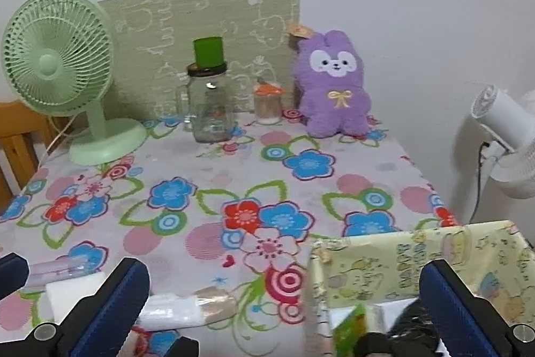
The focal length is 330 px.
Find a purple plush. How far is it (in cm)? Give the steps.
Location: (329, 66)
Endpoints: (301, 89), (363, 80)
Size in pixels = √((363 - 301)² + (89 - 80)²) = 63 px
Real size ≈ 12.0 cm
Distance from the camera = focal length × real size / size in pixels = 330 × 12.0 / 63 = 62.9 cm
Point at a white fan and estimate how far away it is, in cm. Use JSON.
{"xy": [534, 131], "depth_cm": 58.8}
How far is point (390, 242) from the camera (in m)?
0.247
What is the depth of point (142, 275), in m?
0.102
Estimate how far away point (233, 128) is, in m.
0.607
